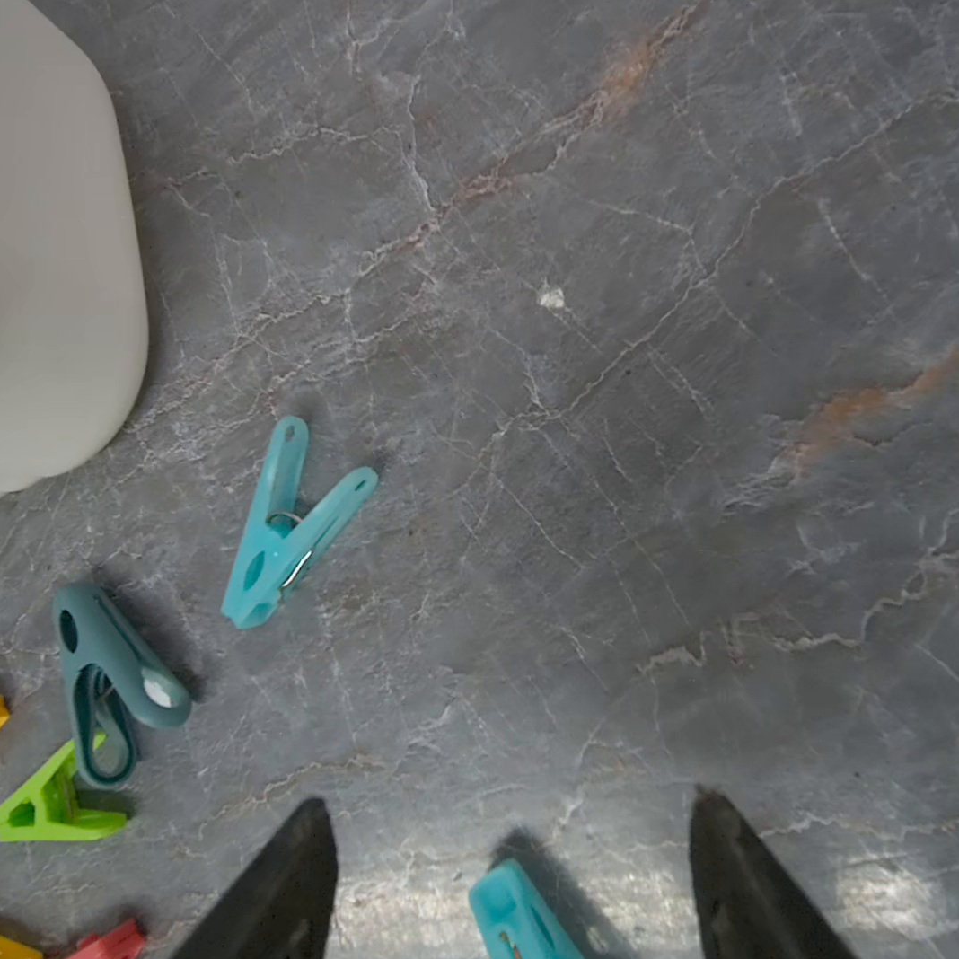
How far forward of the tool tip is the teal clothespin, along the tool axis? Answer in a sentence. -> The forward distance from the fingertips along the gripper's axis to the teal clothespin is 1.8 centimetres.
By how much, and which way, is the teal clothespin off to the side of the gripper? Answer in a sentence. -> Laterally, the teal clothespin lies away from the gripper tips by 0.9 centimetres right.
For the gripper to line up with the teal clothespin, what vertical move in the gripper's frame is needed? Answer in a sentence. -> In the gripper frame, the teal clothespin's up/down displacement from the approach line is 6.5 centimetres down.
